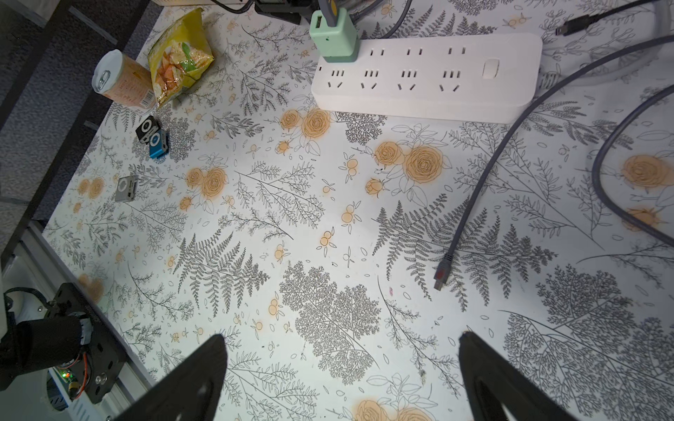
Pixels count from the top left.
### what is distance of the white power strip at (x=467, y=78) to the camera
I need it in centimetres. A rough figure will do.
23 centimetres or so.

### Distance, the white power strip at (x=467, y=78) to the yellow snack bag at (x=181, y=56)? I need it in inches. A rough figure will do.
About 16 inches, straight-line.

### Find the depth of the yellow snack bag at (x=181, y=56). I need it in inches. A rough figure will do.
The camera is 15 inches from the yellow snack bag at (x=181, y=56).

